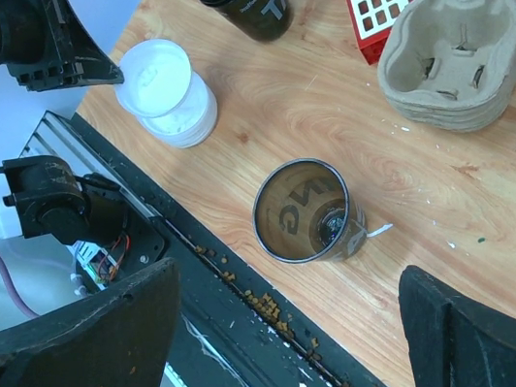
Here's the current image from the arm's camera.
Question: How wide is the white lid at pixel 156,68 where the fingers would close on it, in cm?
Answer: 8 cm

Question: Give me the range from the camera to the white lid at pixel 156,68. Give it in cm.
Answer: 46 cm

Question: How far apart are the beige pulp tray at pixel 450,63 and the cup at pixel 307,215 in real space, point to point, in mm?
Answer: 189 mm

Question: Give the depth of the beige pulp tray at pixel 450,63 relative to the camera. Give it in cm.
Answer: 37 cm

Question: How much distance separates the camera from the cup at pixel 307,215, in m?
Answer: 0.41 m

